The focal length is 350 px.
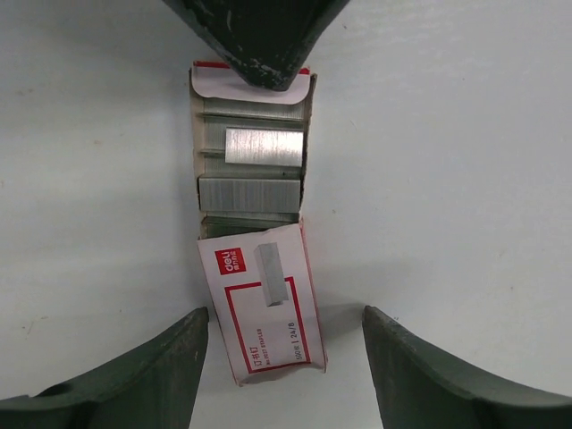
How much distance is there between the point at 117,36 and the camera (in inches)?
4.00

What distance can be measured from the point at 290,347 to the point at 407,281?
5.5 cm

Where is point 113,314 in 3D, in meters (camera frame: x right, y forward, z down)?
(-0.074, 0.146, 0.043)

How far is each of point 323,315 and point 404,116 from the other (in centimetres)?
8.5

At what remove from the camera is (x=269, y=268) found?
0.125m

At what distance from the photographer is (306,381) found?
162 mm

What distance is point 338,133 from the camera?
11.4cm

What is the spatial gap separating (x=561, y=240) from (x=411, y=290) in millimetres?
60

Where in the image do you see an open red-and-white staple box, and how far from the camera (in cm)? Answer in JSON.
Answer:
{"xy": [264, 305], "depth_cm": 13.2}

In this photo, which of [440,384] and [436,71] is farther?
[436,71]

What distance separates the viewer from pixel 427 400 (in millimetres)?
80

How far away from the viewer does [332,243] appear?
0.131 metres

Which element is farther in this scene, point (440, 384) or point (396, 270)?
point (396, 270)

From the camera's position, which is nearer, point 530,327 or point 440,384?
point 440,384

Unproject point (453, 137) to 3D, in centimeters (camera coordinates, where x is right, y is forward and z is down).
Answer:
(5.6, 11.4, -2.6)

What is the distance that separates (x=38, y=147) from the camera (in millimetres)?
116

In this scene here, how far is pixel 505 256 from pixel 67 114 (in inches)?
6.59

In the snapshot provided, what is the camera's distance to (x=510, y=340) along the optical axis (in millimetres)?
151
